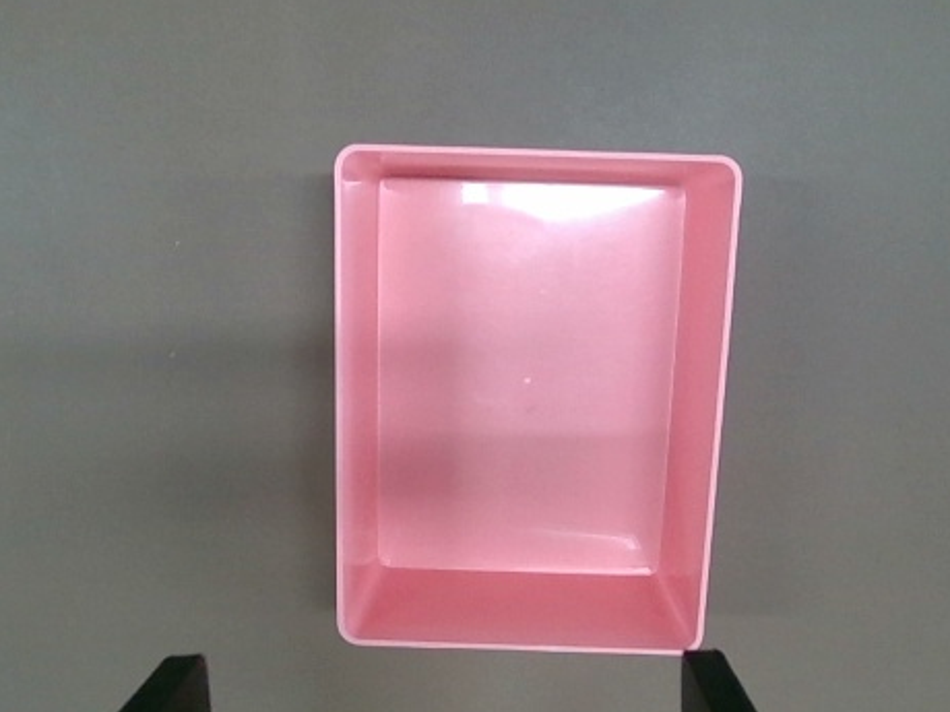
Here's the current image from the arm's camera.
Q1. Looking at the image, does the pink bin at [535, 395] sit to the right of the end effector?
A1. Yes.

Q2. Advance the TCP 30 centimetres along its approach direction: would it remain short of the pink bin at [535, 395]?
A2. Yes.

